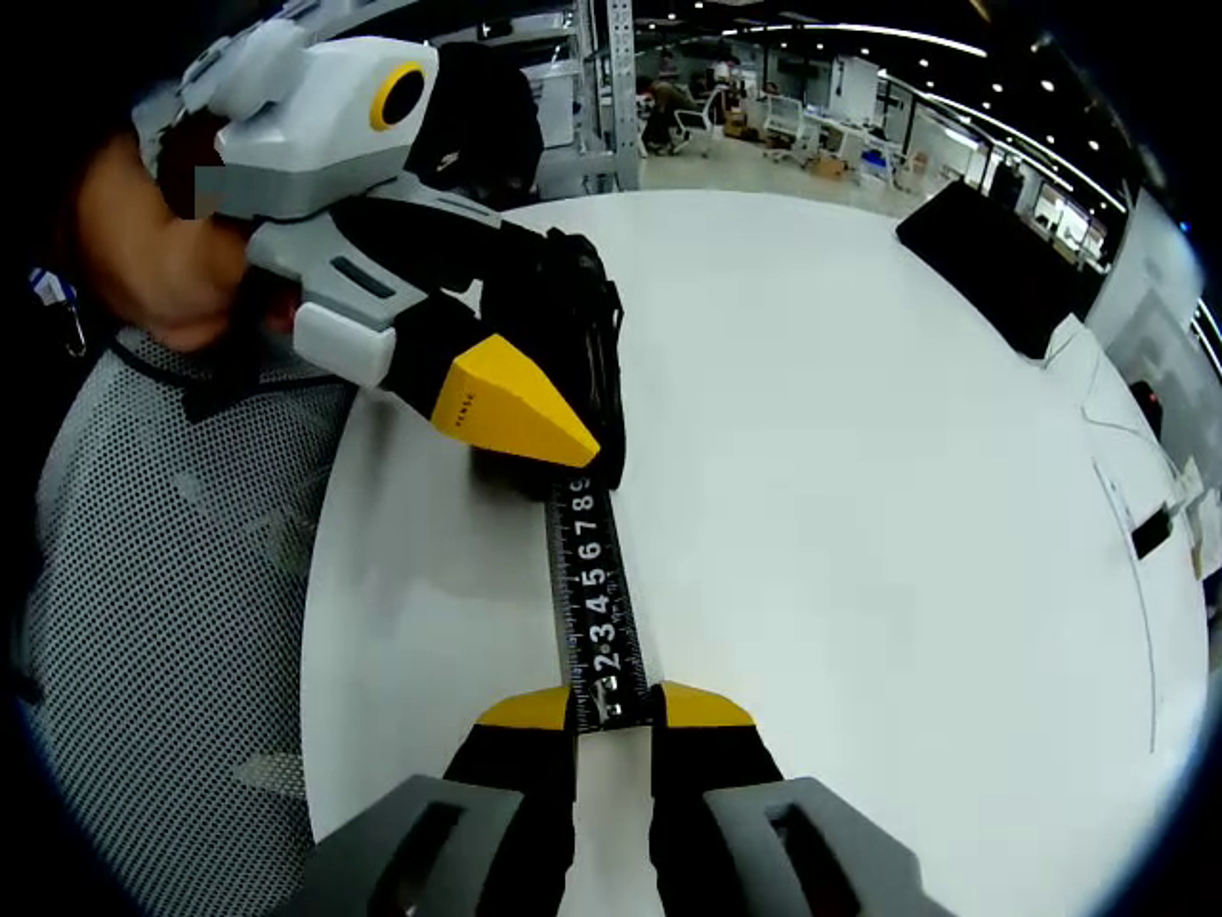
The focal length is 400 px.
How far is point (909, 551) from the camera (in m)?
0.144
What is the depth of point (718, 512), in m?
0.160
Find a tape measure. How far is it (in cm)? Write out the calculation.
Location: (596, 629)
Edges: (557, 612), (629, 597)
Size in pixels = √((629 - 557)² + (612 - 597)²) = 74 px
Physical size ≈ 2.2 cm
Distance = focal length × physical size / size in pixels = 400 × 2.2 / 74 = 11.9 cm
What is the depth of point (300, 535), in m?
0.173
